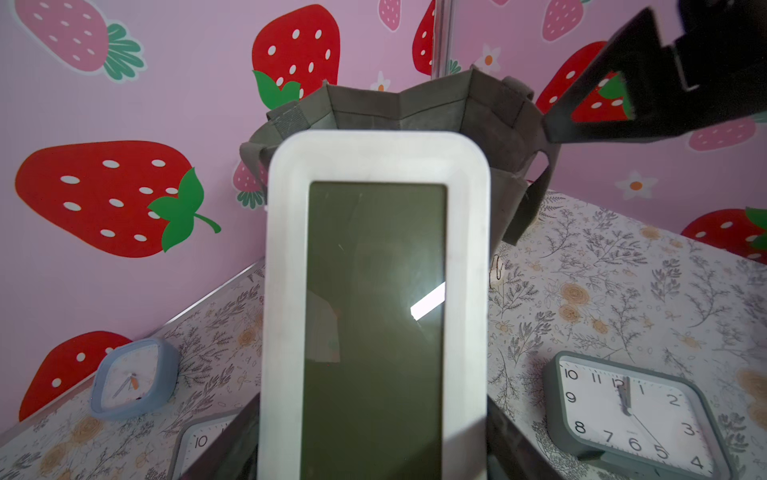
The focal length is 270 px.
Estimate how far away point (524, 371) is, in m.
0.36
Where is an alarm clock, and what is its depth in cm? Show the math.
Position in the image: (134, 382)
Opposite edges: (125, 345), (143, 413)
Span in the image = sqrt((143 - 125)**2 + (413 - 345)**2) = 70 px
Real span ~ 9.9 cm
Depth = focal length * real span / span in the image = 270 * 9.9 / 70 = 38.2 cm
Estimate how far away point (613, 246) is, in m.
0.47
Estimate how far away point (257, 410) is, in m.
0.07
